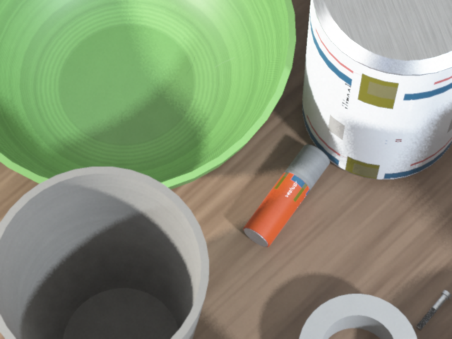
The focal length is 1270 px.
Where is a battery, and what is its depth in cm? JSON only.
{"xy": [286, 195], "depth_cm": 56.9}
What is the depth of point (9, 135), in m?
0.572
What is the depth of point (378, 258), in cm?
57.1
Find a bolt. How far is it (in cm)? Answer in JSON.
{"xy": [433, 309], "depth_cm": 55.7}
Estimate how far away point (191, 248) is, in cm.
48.1
